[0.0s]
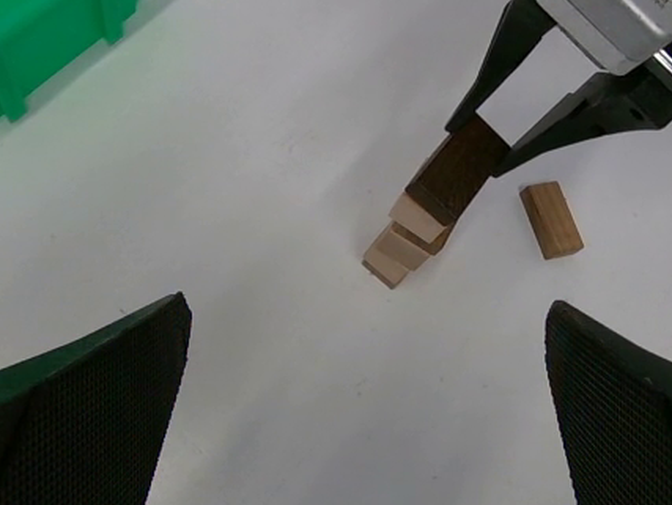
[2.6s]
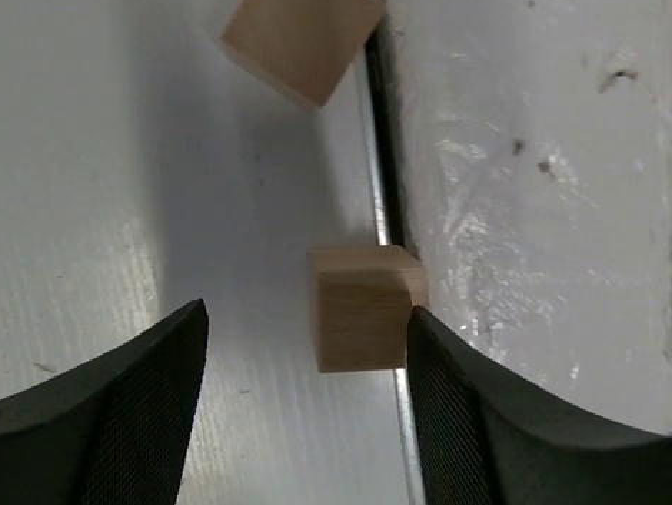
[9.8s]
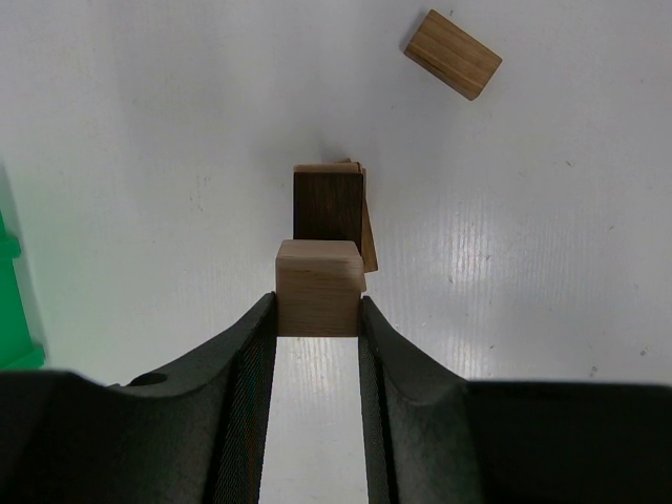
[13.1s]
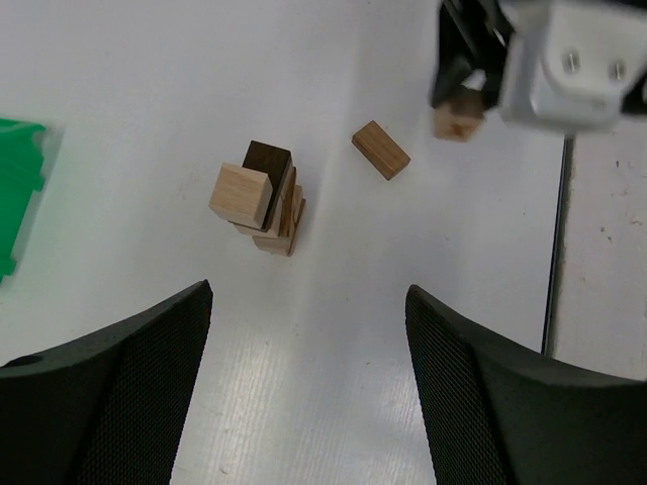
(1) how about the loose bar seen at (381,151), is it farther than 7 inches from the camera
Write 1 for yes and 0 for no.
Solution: 1
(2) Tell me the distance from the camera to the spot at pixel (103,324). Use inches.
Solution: 15.0 inches
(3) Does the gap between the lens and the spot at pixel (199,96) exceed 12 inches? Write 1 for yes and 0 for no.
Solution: 1
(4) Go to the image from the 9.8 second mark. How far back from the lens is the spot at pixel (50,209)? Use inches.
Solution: 12.4 inches
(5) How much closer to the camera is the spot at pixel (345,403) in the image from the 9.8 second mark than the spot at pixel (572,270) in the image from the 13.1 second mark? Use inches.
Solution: 2.6 inches
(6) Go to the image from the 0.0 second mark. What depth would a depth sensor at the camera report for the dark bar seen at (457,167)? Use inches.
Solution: 12.6 inches
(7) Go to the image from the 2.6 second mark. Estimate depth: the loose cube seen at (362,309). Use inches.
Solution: 6.0 inches
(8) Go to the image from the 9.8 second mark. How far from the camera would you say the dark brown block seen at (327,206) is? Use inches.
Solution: 6.9 inches
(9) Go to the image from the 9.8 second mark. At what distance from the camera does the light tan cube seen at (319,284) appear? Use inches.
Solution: 5.8 inches
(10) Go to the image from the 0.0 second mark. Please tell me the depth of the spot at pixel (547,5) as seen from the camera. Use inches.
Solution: 7.5 inches
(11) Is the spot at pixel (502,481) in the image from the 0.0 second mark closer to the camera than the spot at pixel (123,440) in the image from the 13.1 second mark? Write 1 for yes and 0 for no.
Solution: 0
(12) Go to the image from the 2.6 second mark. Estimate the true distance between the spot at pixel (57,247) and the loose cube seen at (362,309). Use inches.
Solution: 3.6 inches
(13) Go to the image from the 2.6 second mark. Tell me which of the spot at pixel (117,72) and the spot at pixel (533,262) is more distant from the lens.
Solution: the spot at pixel (533,262)
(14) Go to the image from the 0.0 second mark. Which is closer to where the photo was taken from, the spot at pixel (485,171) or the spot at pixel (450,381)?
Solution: the spot at pixel (485,171)
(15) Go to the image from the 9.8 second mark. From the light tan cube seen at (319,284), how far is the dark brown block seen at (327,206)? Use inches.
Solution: 1.7 inches
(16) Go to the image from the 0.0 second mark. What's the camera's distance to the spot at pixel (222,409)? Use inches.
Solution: 15.2 inches
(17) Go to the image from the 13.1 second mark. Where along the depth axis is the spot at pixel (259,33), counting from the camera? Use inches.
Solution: 17.9 inches
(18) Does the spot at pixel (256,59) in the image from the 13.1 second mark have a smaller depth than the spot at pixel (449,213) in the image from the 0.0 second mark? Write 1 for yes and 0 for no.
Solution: 0
